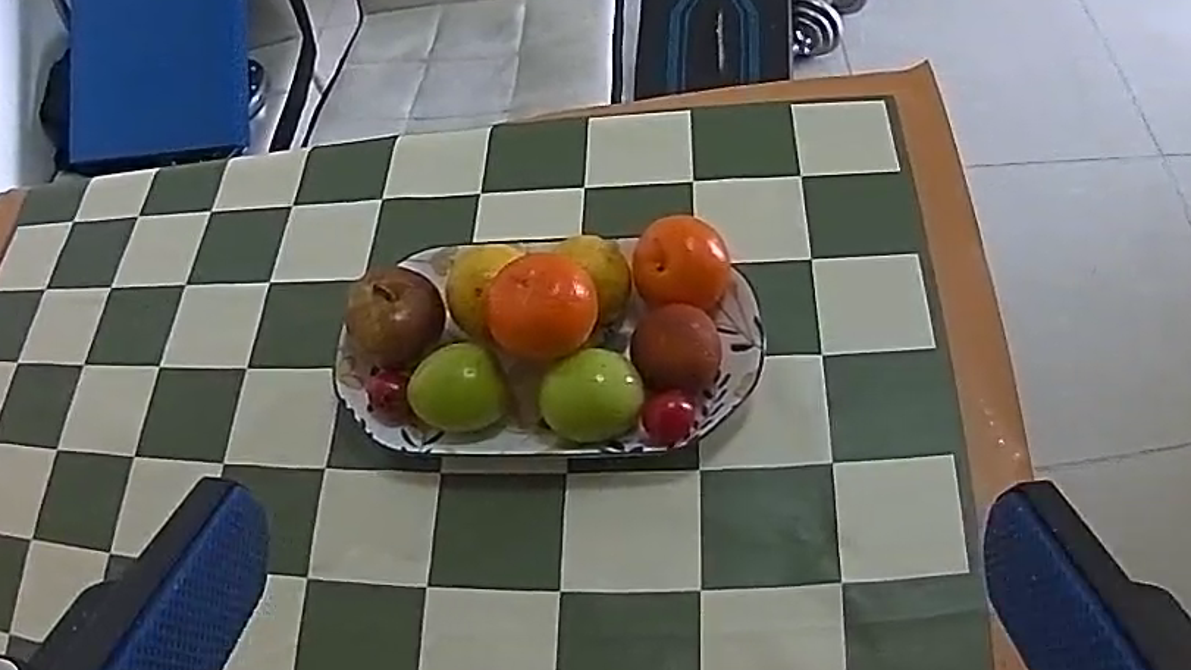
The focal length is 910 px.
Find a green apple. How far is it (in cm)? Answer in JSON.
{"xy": [592, 398], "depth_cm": 50.0}
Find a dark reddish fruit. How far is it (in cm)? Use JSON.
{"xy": [673, 412], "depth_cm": 50.1}
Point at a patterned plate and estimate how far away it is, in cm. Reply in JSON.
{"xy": [519, 438], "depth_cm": 53.1}
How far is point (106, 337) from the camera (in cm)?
63.5
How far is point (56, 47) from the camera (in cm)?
124.6
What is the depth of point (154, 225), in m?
0.701
